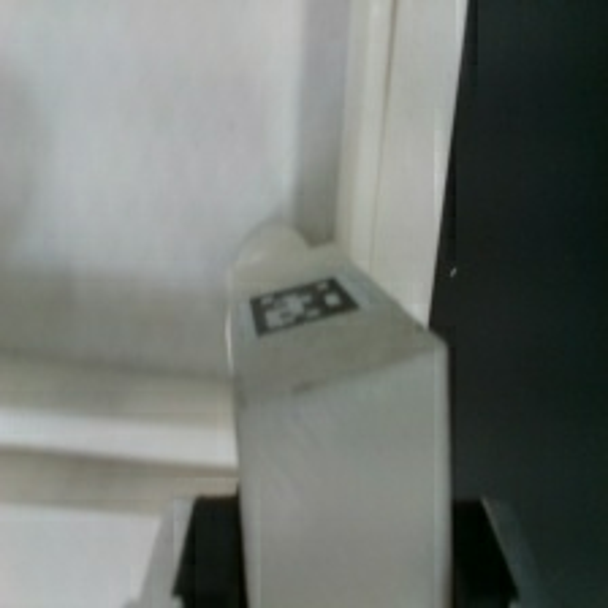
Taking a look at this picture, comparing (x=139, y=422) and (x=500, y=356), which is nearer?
(x=139, y=422)

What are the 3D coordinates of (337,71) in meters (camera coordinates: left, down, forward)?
(-0.010, -0.044, 0.147)

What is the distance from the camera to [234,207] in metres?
0.147

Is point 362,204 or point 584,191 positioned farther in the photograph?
point 584,191

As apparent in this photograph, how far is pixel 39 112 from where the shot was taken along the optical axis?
0.439 ft

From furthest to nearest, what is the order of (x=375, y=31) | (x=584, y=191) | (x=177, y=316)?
(x=584, y=191), (x=177, y=316), (x=375, y=31)

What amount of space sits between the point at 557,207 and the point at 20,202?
0.629ft

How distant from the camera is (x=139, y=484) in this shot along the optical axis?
12.8 cm

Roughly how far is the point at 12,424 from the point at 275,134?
0.302 feet

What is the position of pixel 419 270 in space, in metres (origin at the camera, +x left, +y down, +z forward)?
(-0.034, -0.005, 0.132)

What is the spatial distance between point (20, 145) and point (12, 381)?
41mm

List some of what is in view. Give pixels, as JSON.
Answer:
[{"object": "leg", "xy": [327, 435]}]

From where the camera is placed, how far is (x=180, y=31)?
13.7 cm

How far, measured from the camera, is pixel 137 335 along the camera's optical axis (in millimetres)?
147

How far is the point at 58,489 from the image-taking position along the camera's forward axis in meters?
0.124

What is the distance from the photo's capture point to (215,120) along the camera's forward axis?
0.143 m

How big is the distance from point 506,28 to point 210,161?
0.358ft

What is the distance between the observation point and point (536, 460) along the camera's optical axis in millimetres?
184
